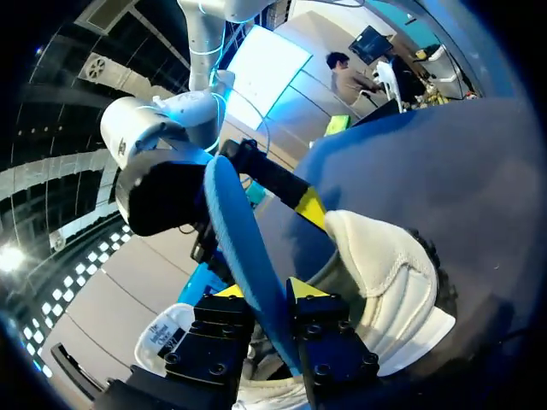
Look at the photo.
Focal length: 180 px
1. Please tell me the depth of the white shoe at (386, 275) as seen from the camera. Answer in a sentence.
The distance from the camera to the white shoe at (386, 275) is 5.9cm.
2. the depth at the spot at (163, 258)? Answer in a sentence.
The camera sees the spot at (163, 258) at a depth of 215.9cm.
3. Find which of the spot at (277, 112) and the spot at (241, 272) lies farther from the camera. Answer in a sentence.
Between the spot at (277, 112) and the spot at (241, 272), the more distant from the lens is the spot at (277, 112).
